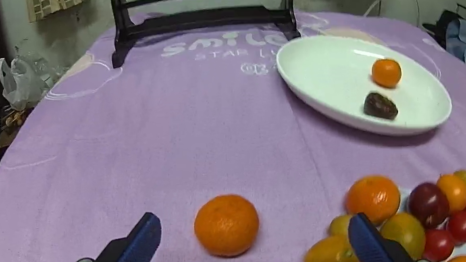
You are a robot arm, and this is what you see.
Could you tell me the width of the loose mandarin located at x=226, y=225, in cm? 4.3 cm
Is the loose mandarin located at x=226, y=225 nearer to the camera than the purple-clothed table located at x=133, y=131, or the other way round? the loose mandarin
